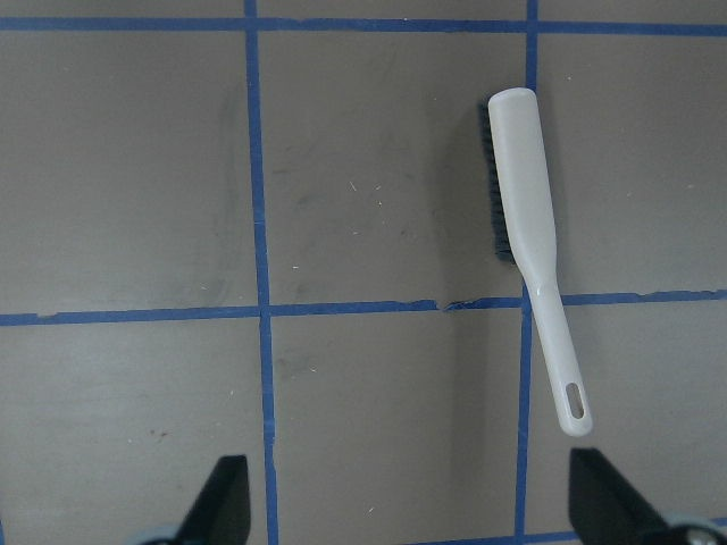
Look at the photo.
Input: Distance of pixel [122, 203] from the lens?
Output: about 0.435 metres
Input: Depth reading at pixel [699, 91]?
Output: about 0.465 metres
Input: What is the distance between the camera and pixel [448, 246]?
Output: about 0.467 metres
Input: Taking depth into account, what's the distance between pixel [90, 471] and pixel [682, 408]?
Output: about 0.557 metres
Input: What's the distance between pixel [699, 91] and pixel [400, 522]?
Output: about 0.480 metres
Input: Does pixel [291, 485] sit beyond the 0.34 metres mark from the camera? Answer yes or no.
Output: yes
